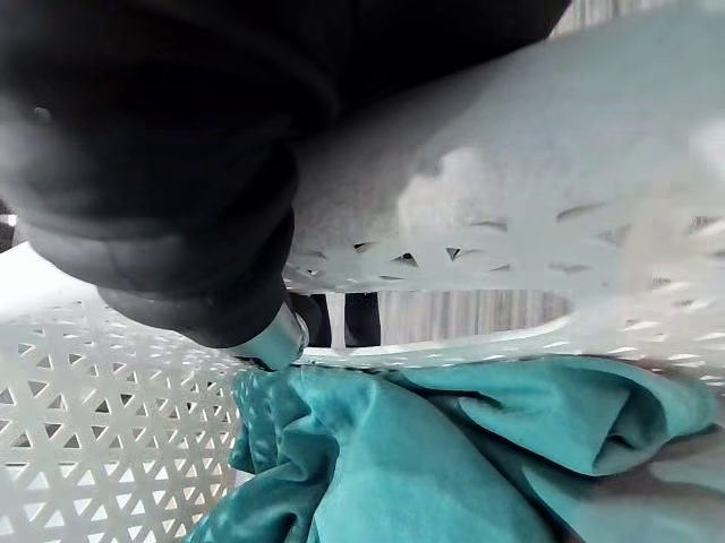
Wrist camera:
The spot at pixel (x=569, y=242) vs the spot at pixel (x=586, y=489): is the first one farther from the camera? Yes or no? No
Could you estimate how far the teal garment @ (x=453, y=451) is from the camera? Round it. 4 inches
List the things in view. White perforated basket, teal fabric, black bulky object with a silvery end, grey streaked surface
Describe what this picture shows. A close-up view into a white plastic basket with triangular holes, holding crumpled teal fabric, with a dark, padded-looking object reaching in from the upper left.
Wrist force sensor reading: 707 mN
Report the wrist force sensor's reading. The wrist force sensor reads 707 mN.
Which is closest to the camera between the spot at pixel (x=339, y=247) and the spot at pixel (x=228, y=160)? The spot at pixel (x=228, y=160)
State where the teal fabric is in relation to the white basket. Inside the white basket
